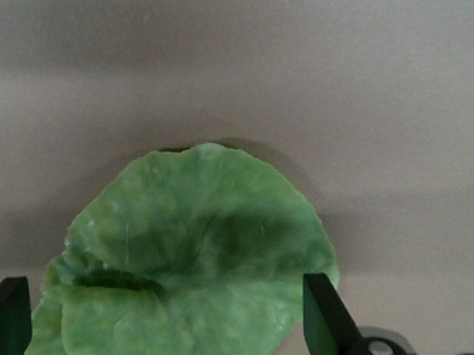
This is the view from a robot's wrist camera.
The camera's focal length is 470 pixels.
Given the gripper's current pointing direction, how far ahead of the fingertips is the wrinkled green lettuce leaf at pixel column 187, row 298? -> 0.9 inches
